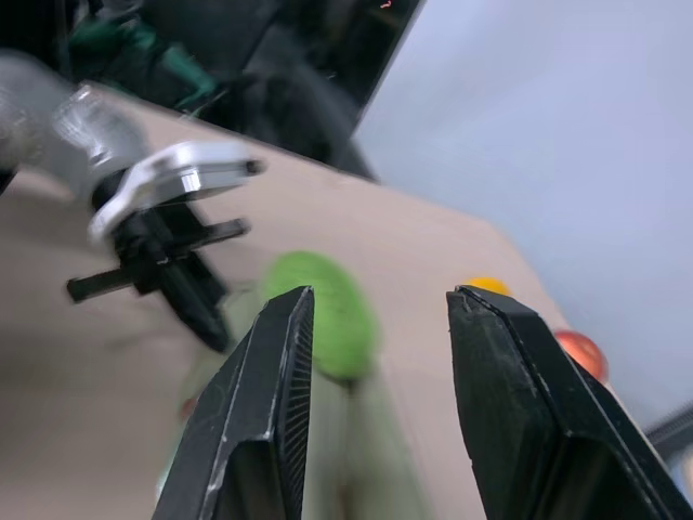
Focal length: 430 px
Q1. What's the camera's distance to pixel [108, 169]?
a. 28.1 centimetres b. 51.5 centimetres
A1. a.

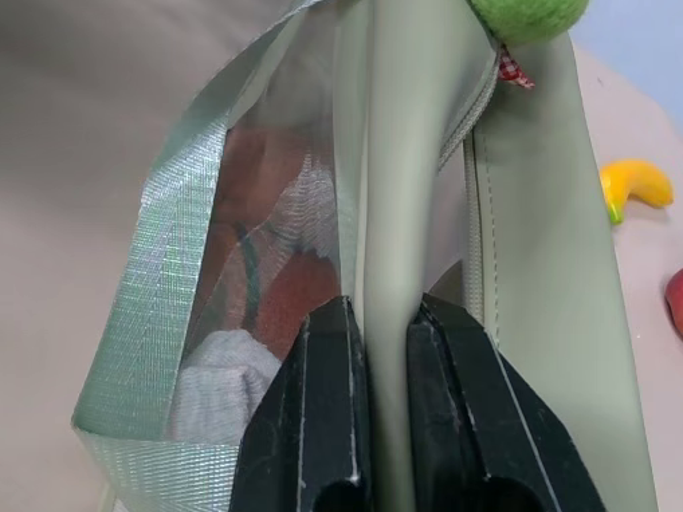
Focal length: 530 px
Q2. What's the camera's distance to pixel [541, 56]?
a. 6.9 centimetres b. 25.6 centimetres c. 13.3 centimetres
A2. c.

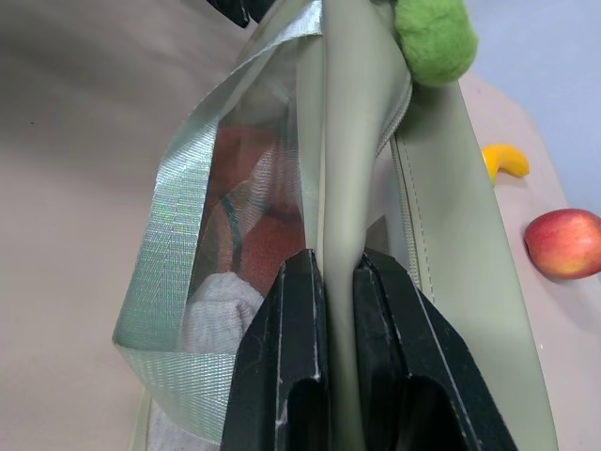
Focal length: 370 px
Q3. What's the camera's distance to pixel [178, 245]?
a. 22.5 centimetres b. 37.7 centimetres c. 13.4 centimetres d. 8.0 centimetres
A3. c.

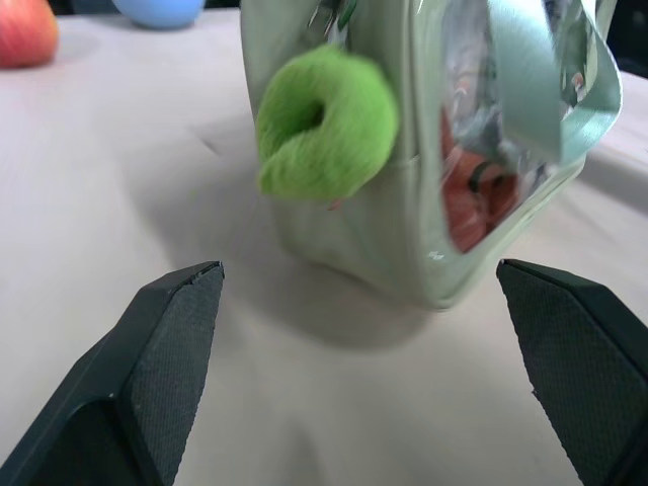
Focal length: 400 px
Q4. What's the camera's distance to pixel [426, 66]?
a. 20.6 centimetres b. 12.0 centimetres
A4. b.

